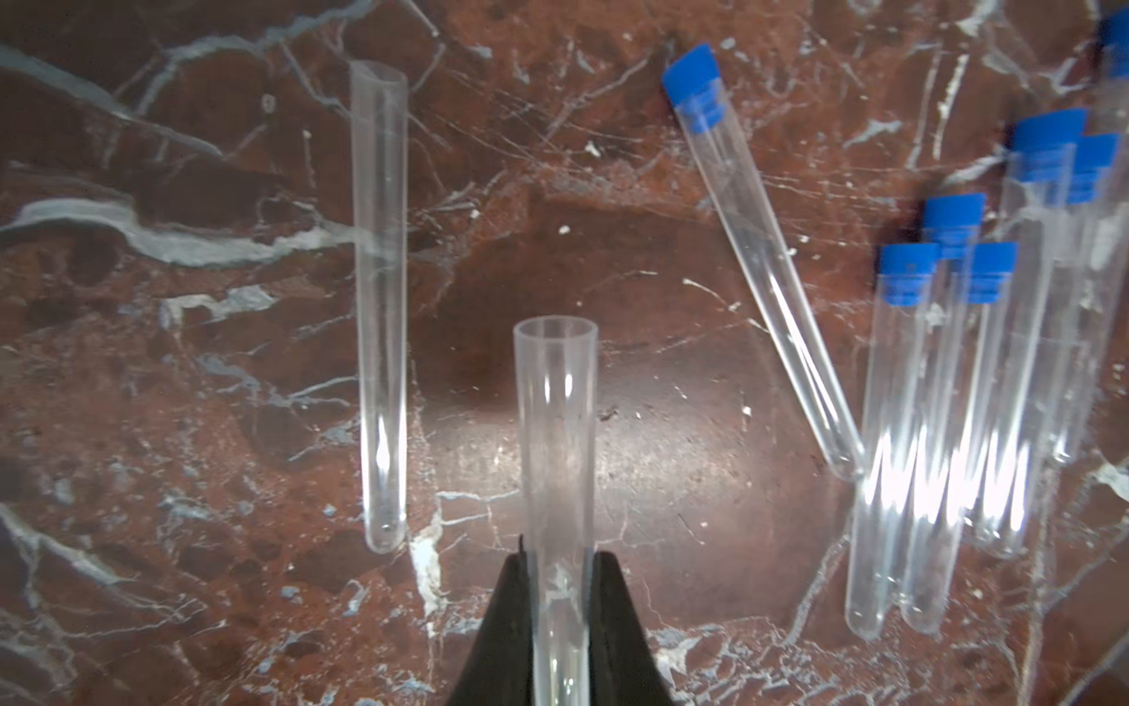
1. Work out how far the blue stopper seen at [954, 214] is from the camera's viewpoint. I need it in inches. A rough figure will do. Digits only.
5
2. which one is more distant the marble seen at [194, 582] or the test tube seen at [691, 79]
marble
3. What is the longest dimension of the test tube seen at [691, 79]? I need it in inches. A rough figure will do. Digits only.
7
